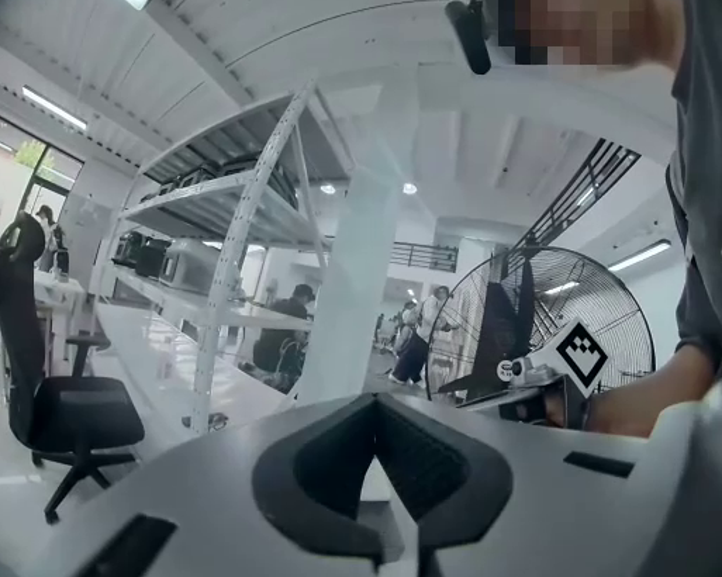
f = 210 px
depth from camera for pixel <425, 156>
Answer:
Around 543.4 centimetres
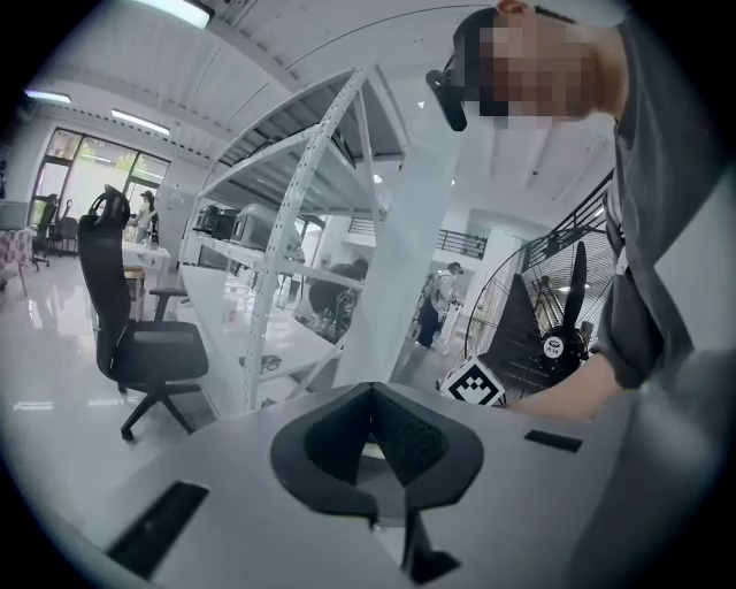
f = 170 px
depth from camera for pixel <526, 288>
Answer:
Around 374.2 centimetres
